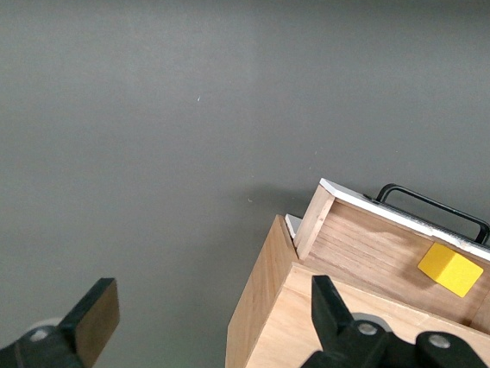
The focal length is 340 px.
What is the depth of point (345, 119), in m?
0.593
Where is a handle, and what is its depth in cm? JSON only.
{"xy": [391, 187], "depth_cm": 46.6}
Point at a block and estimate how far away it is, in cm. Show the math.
Pixel: (442, 263)
Edges: (440, 284), (459, 254)
Size in pixels = √((459 - 440)² + (284 - 254)²) = 36 px
True size ≈ 4.9 cm
Depth = focal length · true size / size in pixels = 340 · 4.9 / 36 = 46.3 cm
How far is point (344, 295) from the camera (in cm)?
42.5
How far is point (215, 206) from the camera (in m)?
0.628
